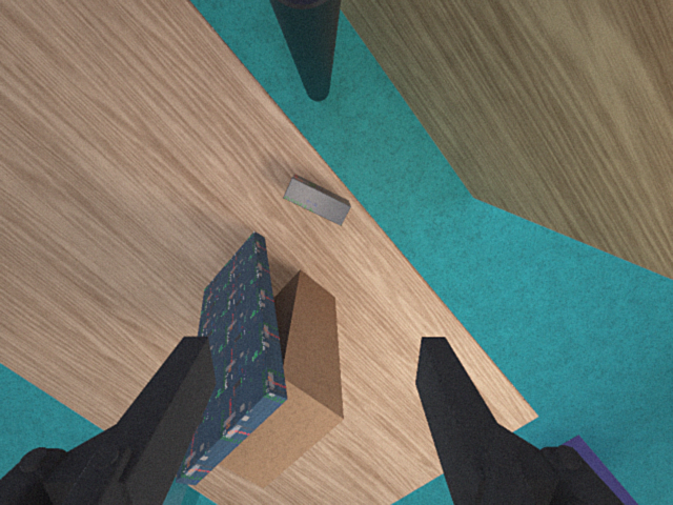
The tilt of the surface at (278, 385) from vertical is 0 deg.
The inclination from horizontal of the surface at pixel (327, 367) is 90 deg.
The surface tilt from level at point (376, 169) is 0 deg.
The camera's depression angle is 70 deg.
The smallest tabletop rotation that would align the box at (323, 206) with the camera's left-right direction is 27 deg.
